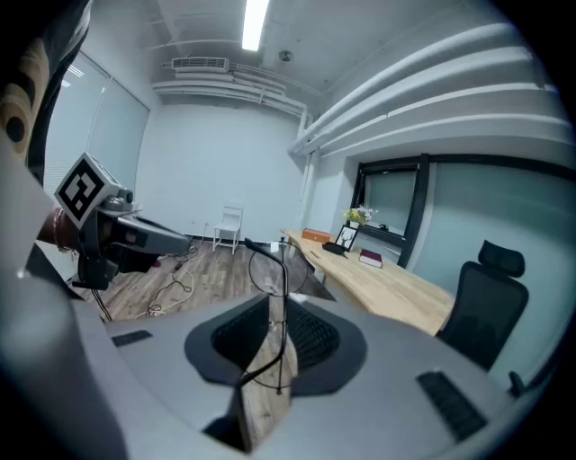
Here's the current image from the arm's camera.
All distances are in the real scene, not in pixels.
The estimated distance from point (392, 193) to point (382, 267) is 109 cm.
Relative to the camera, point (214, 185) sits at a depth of 227 cm.
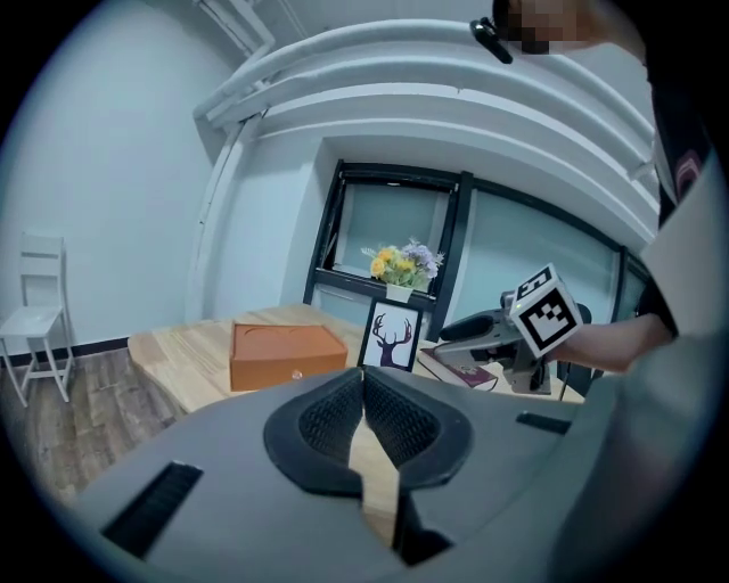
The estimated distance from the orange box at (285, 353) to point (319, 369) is 9 cm.
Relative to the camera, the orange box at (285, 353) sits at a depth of 31 cm.
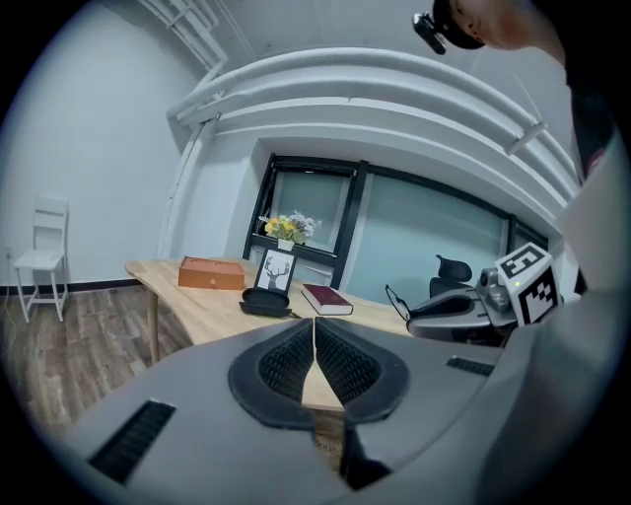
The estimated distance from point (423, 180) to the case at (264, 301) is 150 cm.
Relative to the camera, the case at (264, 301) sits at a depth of 48 cm.
